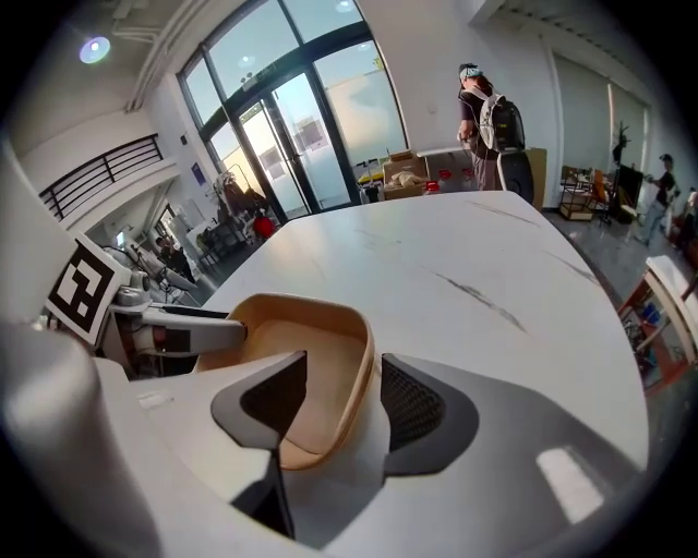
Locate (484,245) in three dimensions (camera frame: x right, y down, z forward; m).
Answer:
(0.187, -0.038, 0.183)

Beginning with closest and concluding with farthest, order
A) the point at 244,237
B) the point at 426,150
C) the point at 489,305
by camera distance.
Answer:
the point at 489,305 → the point at 426,150 → the point at 244,237

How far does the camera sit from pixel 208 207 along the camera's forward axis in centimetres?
286.9

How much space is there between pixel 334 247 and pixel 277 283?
0.401 ft

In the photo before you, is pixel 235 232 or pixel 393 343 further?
pixel 235 232

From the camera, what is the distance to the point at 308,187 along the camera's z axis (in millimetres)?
2566

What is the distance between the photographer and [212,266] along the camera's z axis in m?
3.36

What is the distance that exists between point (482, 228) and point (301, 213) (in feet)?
10.19

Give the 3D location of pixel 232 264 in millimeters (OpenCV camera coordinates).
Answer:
(-2196, -187, 2847)

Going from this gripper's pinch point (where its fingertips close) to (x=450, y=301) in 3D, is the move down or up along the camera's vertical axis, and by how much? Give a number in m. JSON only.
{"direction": "up", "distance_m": 0.025}

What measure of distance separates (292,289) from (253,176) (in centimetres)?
333.6

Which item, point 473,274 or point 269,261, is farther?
point 269,261

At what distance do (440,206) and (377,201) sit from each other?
131.7cm

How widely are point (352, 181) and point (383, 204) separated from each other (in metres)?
2.32

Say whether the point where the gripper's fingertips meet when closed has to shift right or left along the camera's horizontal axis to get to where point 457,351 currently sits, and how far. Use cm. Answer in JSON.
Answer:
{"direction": "right", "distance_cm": 9.9}

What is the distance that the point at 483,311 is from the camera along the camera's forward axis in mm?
126

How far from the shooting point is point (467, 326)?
0.12 m

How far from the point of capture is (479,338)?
112mm

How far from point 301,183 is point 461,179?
232.8 cm

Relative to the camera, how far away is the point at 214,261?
11.003ft

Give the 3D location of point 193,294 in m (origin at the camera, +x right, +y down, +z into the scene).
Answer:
(-2.990, 0.413, 2.551)

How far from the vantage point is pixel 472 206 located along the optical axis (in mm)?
262

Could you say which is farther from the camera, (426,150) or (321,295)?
(426,150)

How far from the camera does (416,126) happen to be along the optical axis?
4.759 feet

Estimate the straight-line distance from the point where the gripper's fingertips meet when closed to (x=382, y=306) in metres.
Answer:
0.08

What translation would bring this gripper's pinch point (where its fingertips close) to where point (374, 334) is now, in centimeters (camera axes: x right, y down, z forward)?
(3.5, 0.5, 4.7)

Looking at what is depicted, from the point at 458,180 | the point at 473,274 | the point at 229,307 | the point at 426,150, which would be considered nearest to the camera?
the point at 473,274
